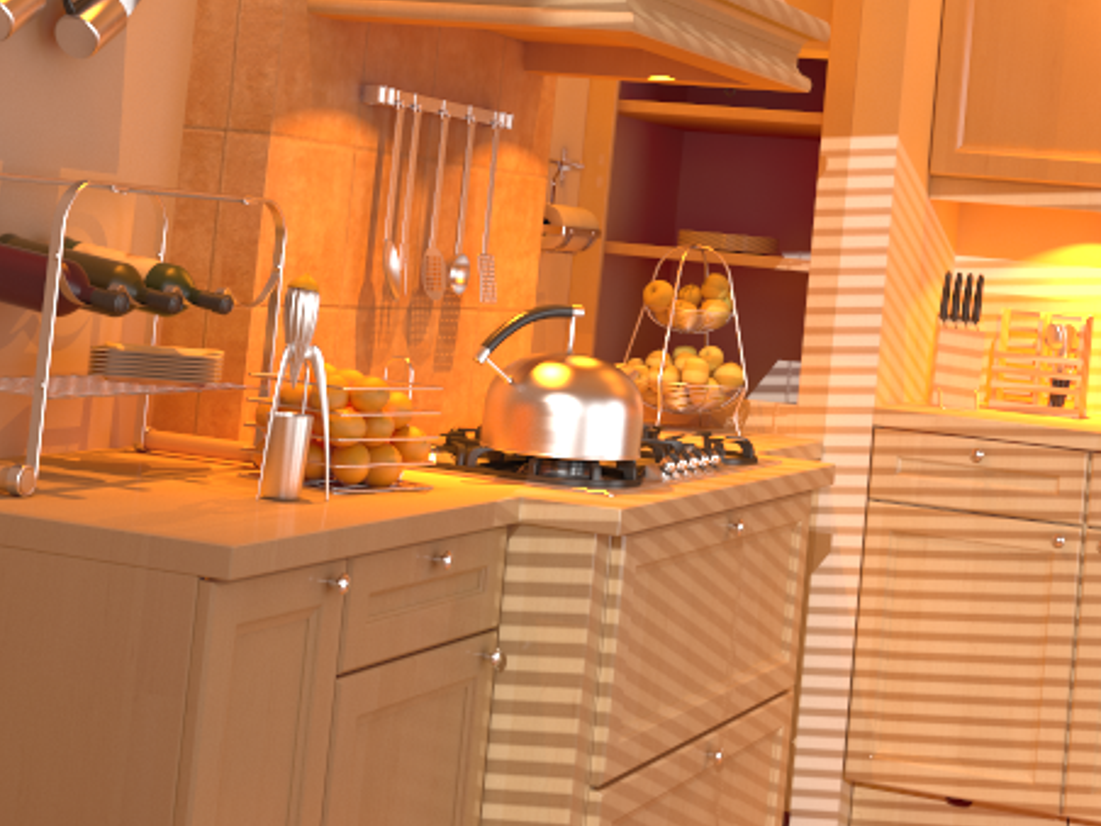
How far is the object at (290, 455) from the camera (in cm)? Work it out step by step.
Edge pixels: (292, 411), (278, 499)
Real span ≈ 11.4 cm
Span in the image = √((292 − 278)² + (499 − 411)²) = 89 px
Focal length ≈ 2160 px
Depth = focal length × real span ÷ span in the image = 2160 × 11.4 ÷ 89 = 276.7 cm
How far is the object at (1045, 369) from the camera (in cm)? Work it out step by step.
Edge pixels: (990, 357), (1089, 367)
Real span ≈ 21.8 cm
Span in the image = √((1089 − 990)² + (367 − 357)²) = 100 px
Depth = focal length × real span ÷ span in the image = 2160 × 21.8 ÷ 100 = 470.9 cm
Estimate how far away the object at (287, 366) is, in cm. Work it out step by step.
Edge pixels: (310, 281), (281, 501)
Real span ≈ 28.2 cm
Span in the image = √((310 − 281)² + (501 − 281)²) = 222 px
Depth = focal length × real span ÷ span in the image = 2160 × 28.2 ÷ 222 = 274.4 cm
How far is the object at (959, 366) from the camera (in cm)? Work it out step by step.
Edge pixels: (966, 324), (959, 409)
Real span ≈ 18.5 cm
Span in the image = √((966 − 959)² + (409 − 324)²) = 85 px
Depth = focal length × real span ÷ span in the image = 2160 × 18.5 ÷ 85 = 470.1 cm
